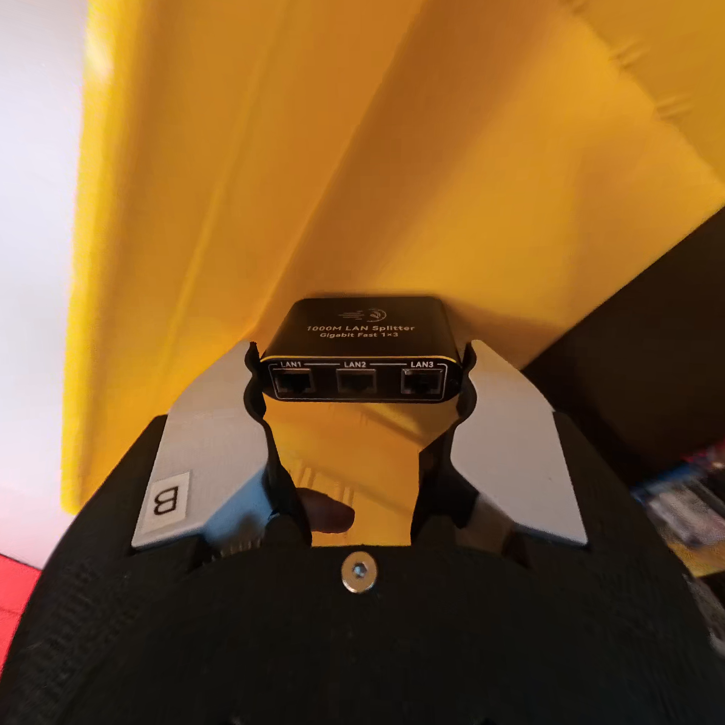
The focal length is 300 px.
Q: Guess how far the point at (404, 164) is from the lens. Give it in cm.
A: 12.2 cm
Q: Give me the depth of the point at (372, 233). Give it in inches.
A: 5.4 in
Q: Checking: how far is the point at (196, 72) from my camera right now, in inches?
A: 1.7 in
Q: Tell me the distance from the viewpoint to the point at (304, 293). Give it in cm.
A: 15.7 cm
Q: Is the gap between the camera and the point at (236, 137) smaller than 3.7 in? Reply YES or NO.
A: YES
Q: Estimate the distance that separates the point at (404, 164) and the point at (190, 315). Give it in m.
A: 0.099 m
